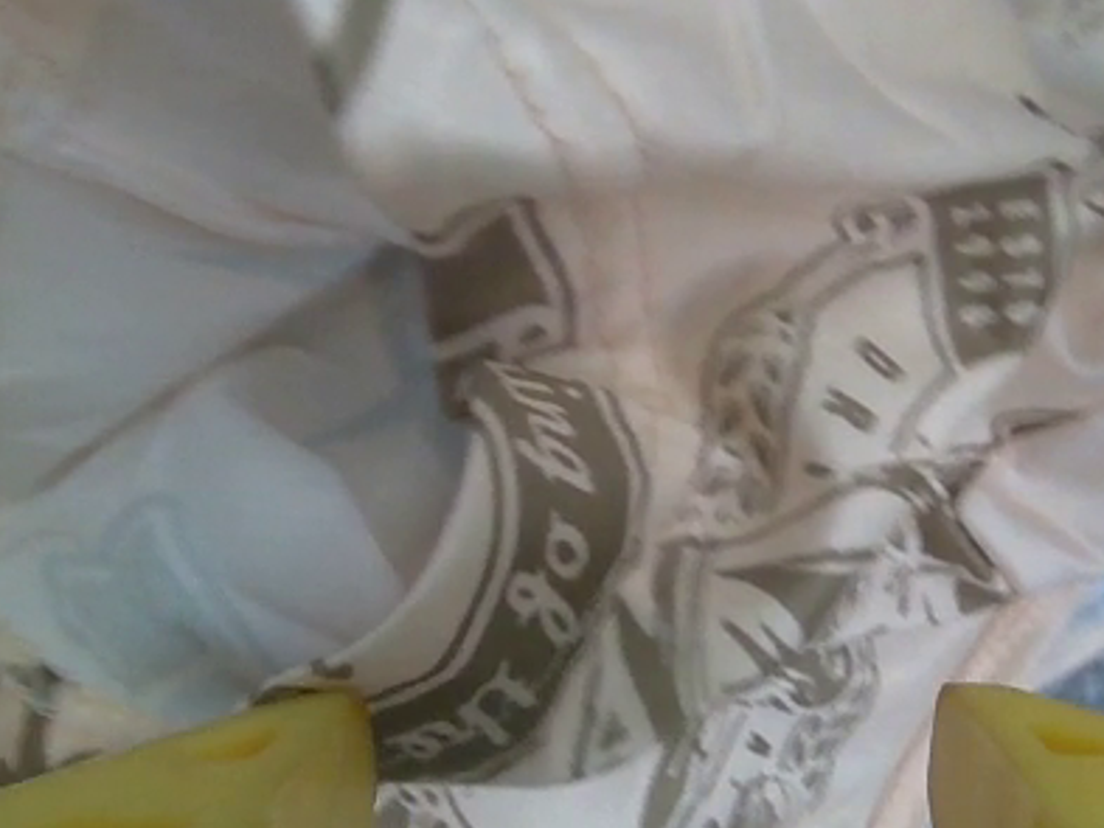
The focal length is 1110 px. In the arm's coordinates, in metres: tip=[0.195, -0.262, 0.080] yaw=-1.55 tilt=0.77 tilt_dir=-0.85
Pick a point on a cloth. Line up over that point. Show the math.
Cloth: at (484, 195)
Spot straight below the gripper: (551, 704)
Gap right in the picture ≈ -0.014 m
Gap up in the picture ≈ 0.046 m
Picture right, in the arm's axes = (cos(yaw), sin(yaw)) = (cos(-1.55), sin(-1.55)) = (0.021, -1.000)
Picture up, in the arm's axes = (-sin(yaw), cos(yaw)) = (1.000, 0.021)
Move = gap right × picture right + gap up × picture up = -0.014 × (0.021, -1.000) + 0.046 × (1.000, 0.021) = (0.046, 0.015) m
Goal = tip + move = (0.195, -0.262) + (0.046, 0.015) = (0.241, -0.247) m
Distance to move = √(0.046² + 0.015²) = 0.048 m
Already lined up (within 0.02 m)? 0.048 ≥ 0.02, so no
